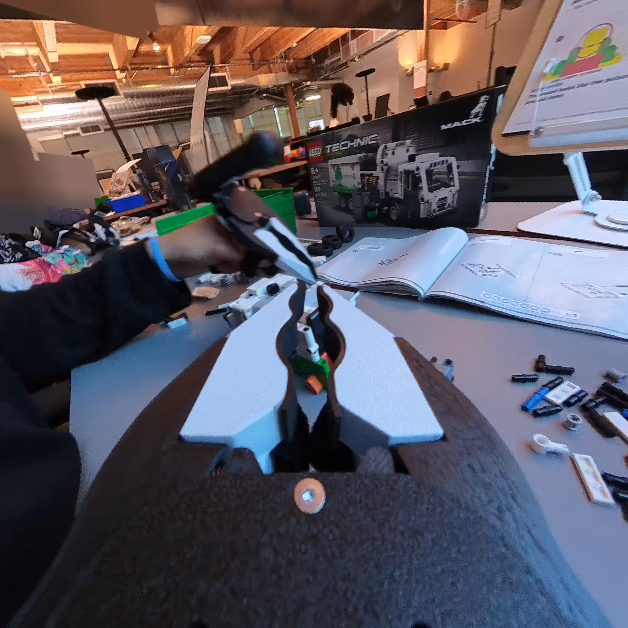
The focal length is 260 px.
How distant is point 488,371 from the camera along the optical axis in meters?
0.21

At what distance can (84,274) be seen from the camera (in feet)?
1.07

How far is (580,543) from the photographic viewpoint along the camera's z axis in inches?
4.82

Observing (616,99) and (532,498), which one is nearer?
(532,498)

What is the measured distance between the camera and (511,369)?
0.21m

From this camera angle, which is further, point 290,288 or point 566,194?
point 566,194

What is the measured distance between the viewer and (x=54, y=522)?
17.6cm

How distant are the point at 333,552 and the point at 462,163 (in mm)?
526

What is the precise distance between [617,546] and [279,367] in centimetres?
17.6

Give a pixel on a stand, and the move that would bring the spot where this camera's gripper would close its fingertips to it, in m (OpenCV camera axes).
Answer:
[578,84], offset (0.304, -0.248, 0.150)

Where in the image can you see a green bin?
[271,203]

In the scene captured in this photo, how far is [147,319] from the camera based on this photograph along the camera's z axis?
348 millimetres

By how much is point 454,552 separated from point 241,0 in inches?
213.11

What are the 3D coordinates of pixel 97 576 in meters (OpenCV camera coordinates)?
(-0.033, 0.040, 0.041)

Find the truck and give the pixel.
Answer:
[258, 299]

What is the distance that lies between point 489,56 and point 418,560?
751.6 cm

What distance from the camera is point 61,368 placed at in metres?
0.33

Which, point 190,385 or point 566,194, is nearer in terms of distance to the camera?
point 190,385

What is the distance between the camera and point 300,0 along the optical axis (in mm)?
3873

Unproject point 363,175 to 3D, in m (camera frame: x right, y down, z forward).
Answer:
(0.099, -0.280, 0.532)
